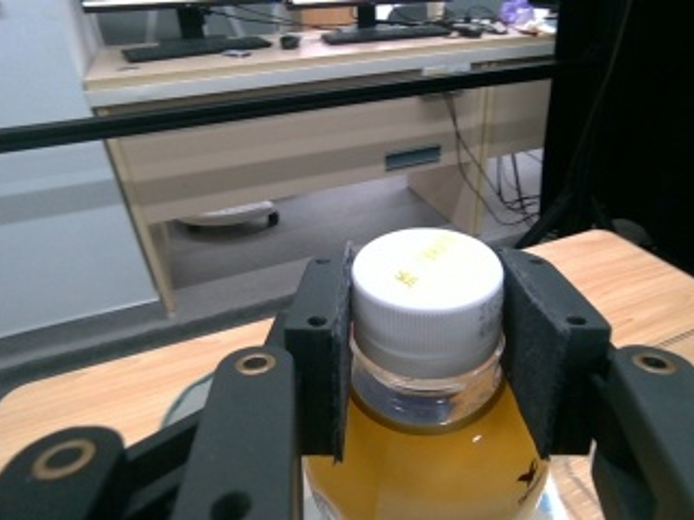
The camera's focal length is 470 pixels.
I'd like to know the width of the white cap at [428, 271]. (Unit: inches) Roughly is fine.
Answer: The white cap at [428, 271] is approximately 1 in in width.
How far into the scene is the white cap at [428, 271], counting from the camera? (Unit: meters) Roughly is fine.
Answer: In camera coordinates, the white cap at [428, 271] has a depth of 0.09 m.
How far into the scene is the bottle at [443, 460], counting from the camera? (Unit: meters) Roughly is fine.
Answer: The range from the camera to the bottle at [443, 460] is 0.08 m.
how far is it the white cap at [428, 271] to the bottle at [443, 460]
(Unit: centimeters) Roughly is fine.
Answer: The white cap at [428, 271] and the bottle at [443, 460] are 3 cm apart.
